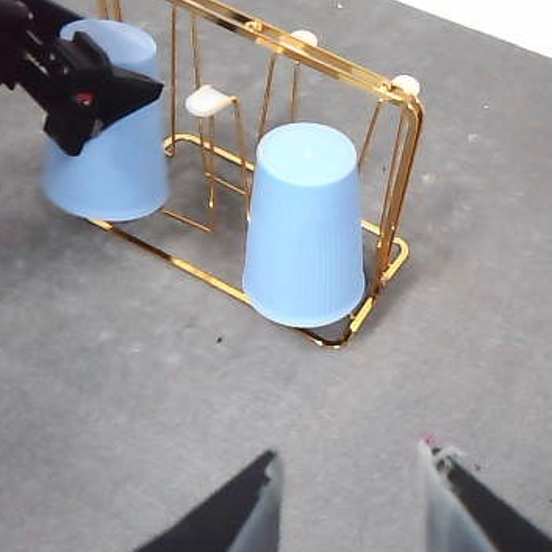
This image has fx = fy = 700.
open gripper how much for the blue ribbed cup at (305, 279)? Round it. 6 cm
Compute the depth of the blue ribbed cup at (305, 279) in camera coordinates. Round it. 42 cm
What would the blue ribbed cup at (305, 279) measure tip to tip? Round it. 12 cm
